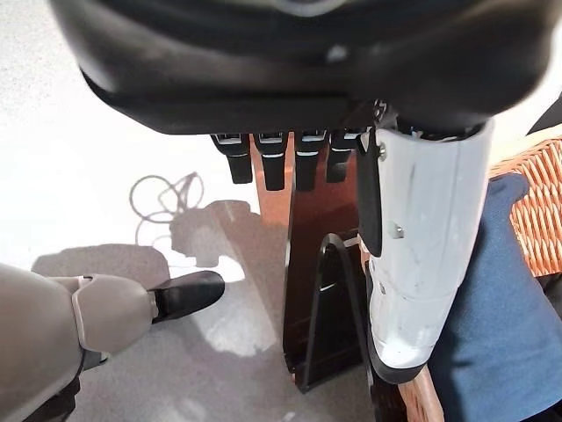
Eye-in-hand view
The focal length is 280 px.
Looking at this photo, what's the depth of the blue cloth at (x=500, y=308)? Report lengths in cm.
approx. 16 cm
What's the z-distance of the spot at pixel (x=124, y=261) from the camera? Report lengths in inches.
approx. 17 in
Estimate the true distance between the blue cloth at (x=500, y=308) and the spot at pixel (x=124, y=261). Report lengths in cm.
approx. 47 cm
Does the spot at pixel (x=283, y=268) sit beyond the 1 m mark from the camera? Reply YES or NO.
NO
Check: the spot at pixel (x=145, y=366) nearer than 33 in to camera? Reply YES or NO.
YES
